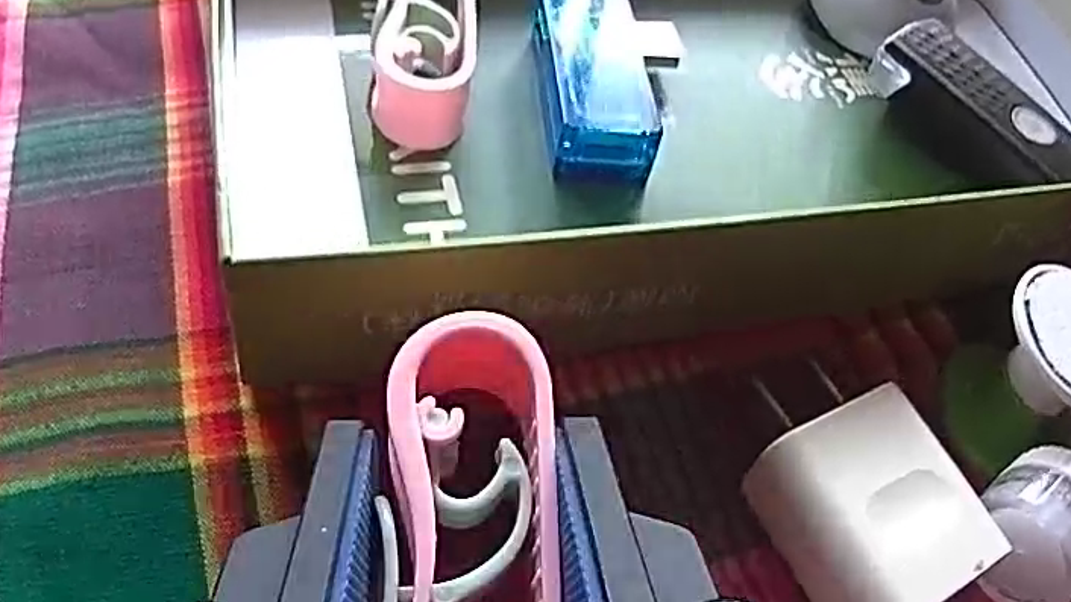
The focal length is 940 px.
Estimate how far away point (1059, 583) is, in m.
0.13
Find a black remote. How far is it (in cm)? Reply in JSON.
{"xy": [988, 103], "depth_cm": 20.2}
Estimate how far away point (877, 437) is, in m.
0.15
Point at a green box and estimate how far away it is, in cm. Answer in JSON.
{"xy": [305, 270], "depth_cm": 14.0}
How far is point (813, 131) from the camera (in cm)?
22.1
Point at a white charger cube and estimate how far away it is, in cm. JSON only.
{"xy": [874, 520], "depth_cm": 13.4}
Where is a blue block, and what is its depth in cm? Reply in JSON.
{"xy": [596, 103], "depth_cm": 19.6}
